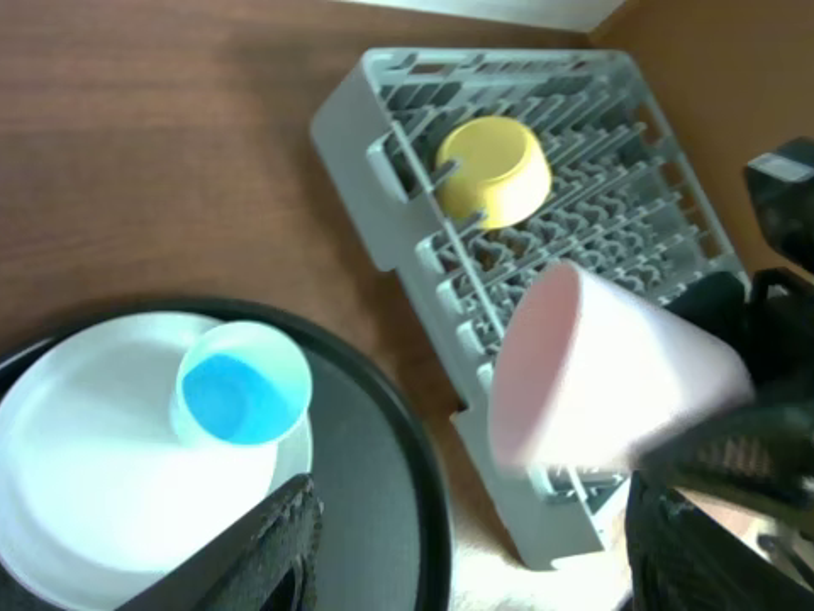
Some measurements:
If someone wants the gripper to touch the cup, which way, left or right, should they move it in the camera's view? left
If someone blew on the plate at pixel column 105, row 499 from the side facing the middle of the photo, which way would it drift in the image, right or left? left
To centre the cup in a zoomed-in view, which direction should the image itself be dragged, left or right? right
